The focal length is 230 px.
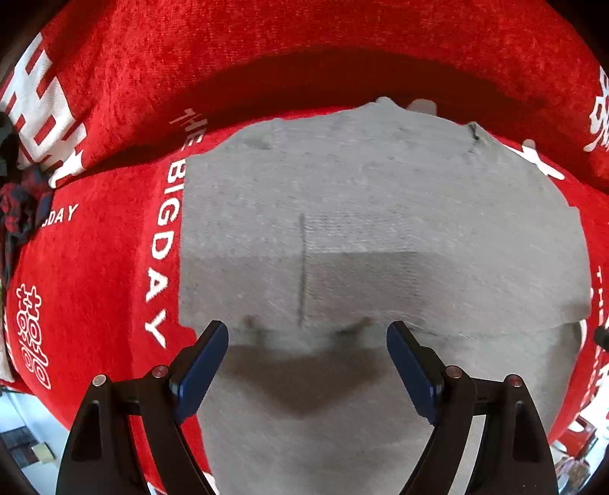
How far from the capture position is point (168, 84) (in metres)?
0.145

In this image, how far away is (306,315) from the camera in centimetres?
15.9

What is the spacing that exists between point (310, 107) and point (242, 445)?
32.5 cm

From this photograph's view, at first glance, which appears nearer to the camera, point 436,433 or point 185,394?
point 436,433

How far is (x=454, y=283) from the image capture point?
0.156m

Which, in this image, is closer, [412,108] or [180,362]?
[180,362]

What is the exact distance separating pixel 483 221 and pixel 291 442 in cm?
24.8

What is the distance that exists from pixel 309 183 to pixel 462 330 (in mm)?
172

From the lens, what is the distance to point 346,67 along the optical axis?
156 millimetres

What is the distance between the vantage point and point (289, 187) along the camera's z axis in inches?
7.41

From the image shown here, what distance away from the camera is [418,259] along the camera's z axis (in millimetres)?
164

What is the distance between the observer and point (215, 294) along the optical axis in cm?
17.0

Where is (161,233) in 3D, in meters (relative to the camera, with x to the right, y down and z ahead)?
(-0.146, -0.022, 0.207)

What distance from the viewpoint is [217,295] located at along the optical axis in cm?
16.9

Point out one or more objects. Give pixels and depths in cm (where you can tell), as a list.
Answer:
- red cover (95, 266)
- grey garment (380, 213): 17.7 cm

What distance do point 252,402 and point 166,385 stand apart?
10.1cm

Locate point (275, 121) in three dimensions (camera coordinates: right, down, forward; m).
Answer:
(-0.028, -0.135, 0.208)
